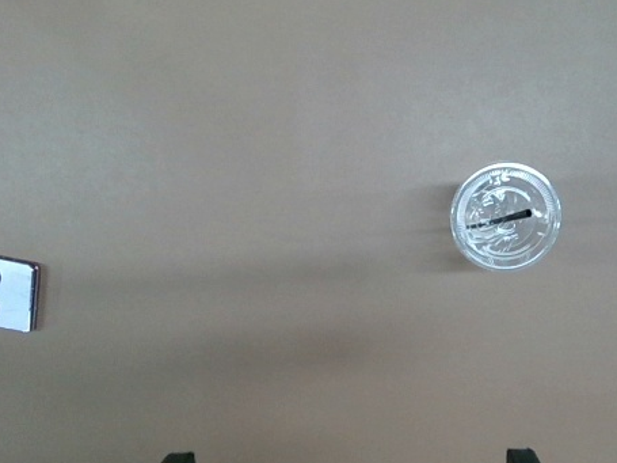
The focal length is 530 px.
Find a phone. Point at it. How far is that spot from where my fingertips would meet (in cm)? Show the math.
Where the fingertips would meet: pixel (352, 459), depth ≈ 16.4 cm
Phone: pixel (6, 293), depth ≈ 62.7 cm
Forward = object depth - fingertip depth = 62.7 - 16.4 = 46.3 cm
Right of the fingertips ≈ -44.9 cm
Down from the fingertips ≈ -2.9 cm
Total distance = √(forward² + right² + down²) = √(46.3² + (-44.9)² + (-2.9)²) = 64.6 cm
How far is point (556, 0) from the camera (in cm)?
56.5
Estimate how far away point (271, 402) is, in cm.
65.2
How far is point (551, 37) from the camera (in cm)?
57.1
